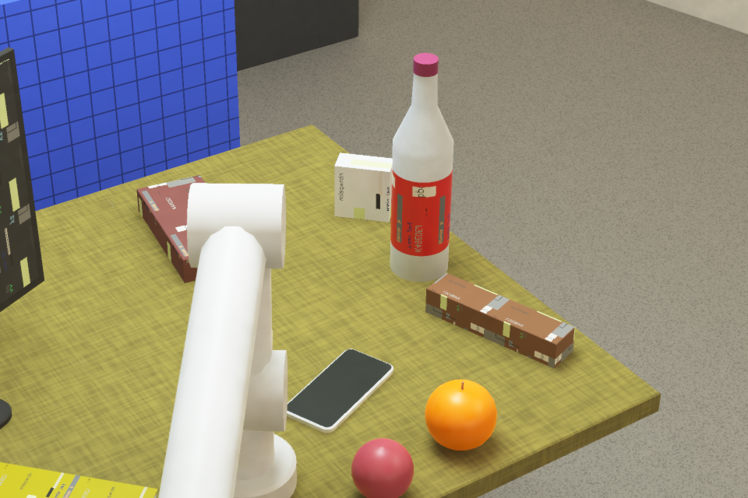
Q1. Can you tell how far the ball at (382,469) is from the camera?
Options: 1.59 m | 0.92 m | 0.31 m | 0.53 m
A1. 1.59 m

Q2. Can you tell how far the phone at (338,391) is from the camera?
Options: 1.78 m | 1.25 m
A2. 1.78 m

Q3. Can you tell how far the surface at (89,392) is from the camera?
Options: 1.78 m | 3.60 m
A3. 1.78 m

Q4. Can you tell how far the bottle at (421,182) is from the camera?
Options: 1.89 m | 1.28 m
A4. 1.89 m

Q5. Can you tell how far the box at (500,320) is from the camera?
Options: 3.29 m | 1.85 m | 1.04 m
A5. 1.85 m

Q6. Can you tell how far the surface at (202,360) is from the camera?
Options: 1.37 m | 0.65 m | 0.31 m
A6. 1.37 m

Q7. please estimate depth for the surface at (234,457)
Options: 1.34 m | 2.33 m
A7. 1.34 m

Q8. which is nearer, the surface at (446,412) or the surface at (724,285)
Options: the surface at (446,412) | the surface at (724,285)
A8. the surface at (446,412)

